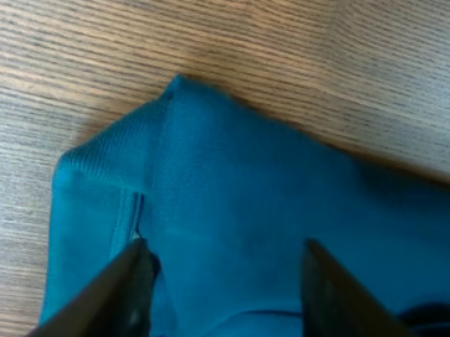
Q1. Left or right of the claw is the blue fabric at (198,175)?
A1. Left

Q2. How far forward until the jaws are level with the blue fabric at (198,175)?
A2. Approx. 6.3 cm

